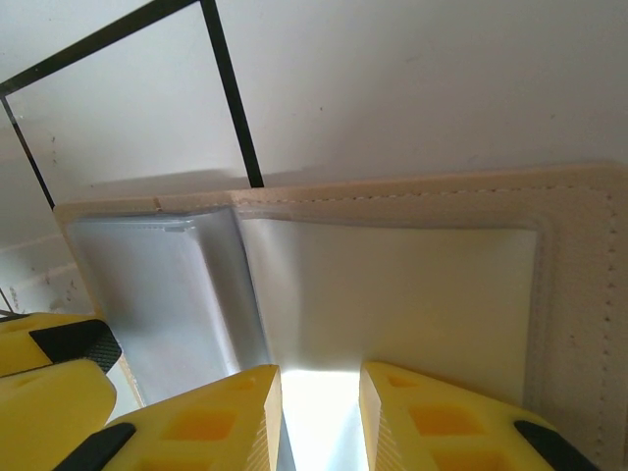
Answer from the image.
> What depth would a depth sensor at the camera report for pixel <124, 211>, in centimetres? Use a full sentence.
The camera sees pixel <124, 211> at a depth of 11.9 cm.
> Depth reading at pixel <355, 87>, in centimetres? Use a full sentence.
The range from the camera to pixel <355, 87> is 6.8 cm.
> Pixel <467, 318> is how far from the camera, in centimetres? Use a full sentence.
The estimated depth of pixel <467, 318> from the camera is 7.4 cm.
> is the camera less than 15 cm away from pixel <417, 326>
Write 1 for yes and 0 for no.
1
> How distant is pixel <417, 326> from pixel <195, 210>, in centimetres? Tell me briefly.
Straight-line distance, pixel <195, 210> to pixel <417, 326>: 6.1 cm.
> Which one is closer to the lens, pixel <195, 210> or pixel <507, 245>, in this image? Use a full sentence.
For pixel <195, 210> versus pixel <507, 245>, closer to the camera is pixel <507, 245>.
